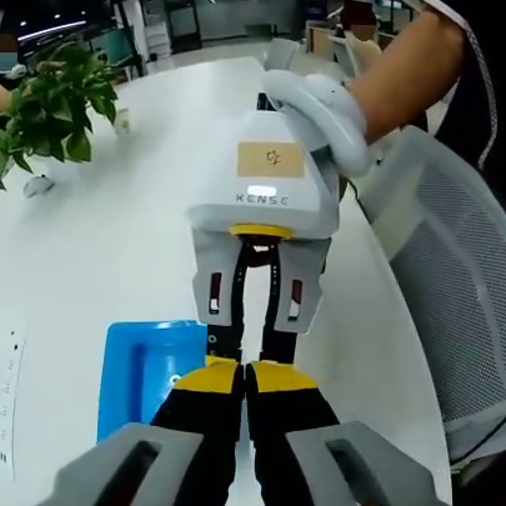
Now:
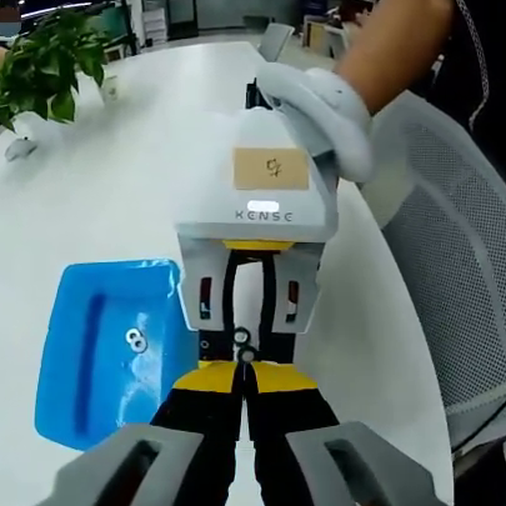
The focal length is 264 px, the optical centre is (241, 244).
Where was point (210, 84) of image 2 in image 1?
[221, 111]
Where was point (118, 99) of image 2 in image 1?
[131, 132]
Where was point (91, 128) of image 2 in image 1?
[108, 165]
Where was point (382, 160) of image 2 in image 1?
[392, 196]
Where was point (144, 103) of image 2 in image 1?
[157, 134]
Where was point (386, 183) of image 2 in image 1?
[396, 217]
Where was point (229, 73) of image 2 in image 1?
[237, 92]
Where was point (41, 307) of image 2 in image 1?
[84, 353]
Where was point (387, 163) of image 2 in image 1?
[396, 198]
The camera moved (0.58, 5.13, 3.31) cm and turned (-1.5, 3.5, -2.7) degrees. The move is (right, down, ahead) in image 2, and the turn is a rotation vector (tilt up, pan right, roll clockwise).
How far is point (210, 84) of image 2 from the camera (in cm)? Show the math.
Match in image 1: (221, 111)
Lens distortion: too large to triangulate
Depth ≈ 67.1 cm
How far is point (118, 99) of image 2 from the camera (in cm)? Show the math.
Match in image 1: (131, 132)
Lens distortion: too large to triangulate
Depth ≈ 66.1 cm
